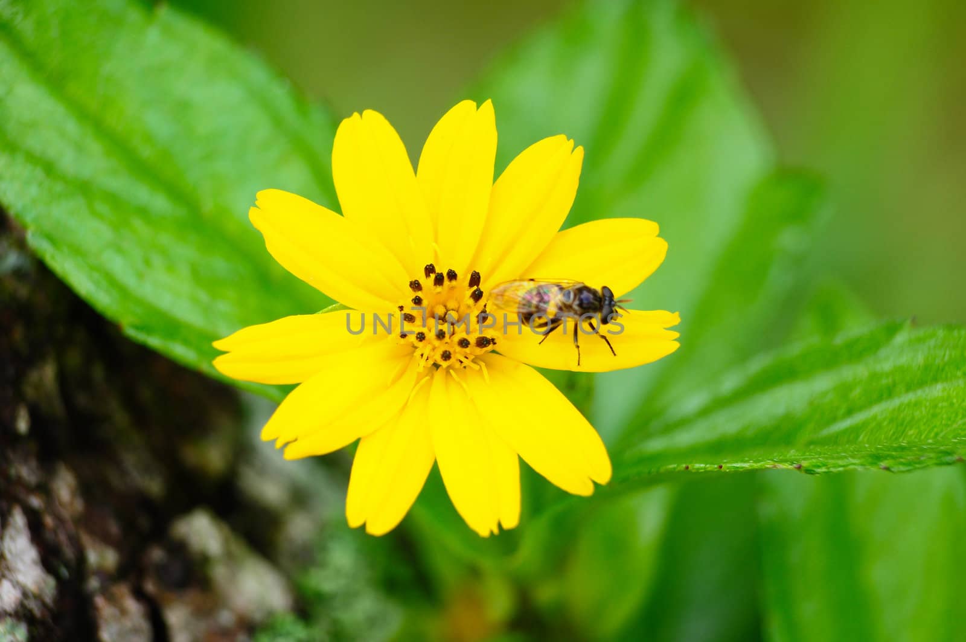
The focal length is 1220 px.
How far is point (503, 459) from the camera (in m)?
0.06
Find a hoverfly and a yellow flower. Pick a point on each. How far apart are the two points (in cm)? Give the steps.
Hoverfly: pixel (558, 305), depth ≈ 6.2 cm
Yellow flower: pixel (442, 278), depth ≈ 6.7 cm
Offset across the image ≈ 0.6 cm
Depth offset = 6.7 - 6.2 = 0.5 cm
Straight-line distance = sqrt(offset across the image^2 + depth offset^2) = sqrt(0.6^2 + 0.5^2) = 0.8 cm
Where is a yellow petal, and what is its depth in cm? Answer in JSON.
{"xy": [593, 350], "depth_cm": 6.2}
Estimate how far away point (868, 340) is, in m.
0.07
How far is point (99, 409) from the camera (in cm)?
7.2
